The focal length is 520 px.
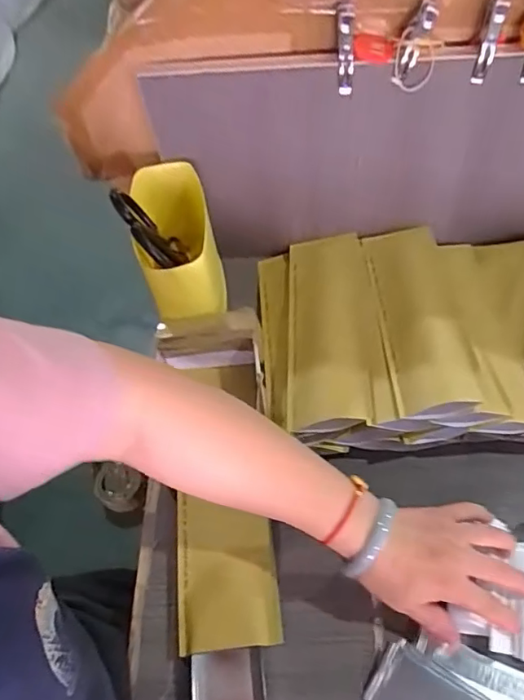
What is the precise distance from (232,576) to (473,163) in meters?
0.454

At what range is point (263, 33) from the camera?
0.541 metres

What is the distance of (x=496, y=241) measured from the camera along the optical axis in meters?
0.633

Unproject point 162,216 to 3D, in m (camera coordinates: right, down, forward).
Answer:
(-0.105, -0.133, 0.641)

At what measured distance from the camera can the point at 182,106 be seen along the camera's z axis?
58.0 centimetres

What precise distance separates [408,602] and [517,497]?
16.5 centimetres

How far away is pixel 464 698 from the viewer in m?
0.331

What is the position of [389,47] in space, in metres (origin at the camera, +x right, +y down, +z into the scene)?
(0.116, -0.251, 0.519)

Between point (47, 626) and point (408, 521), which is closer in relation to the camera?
point (47, 626)

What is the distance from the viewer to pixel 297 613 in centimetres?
39.5

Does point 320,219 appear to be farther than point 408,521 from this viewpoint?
Yes

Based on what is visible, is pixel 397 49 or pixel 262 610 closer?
pixel 262 610

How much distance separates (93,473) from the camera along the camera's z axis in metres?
1.172

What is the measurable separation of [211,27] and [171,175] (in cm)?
12.9

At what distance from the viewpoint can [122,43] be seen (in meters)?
0.541

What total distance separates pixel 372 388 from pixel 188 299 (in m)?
0.189

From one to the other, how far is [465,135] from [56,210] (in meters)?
2.237

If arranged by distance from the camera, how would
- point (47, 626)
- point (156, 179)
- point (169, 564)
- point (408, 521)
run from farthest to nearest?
point (156, 179) → point (169, 564) → point (408, 521) → point (47, 626)

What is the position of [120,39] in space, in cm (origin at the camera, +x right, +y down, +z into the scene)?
(-11.7, -25.3, 54.2)

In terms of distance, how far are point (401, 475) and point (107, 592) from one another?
12.25 inches

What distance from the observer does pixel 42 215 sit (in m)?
2.496

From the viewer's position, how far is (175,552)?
436mm

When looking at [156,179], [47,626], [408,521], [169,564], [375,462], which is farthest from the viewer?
[156,179]
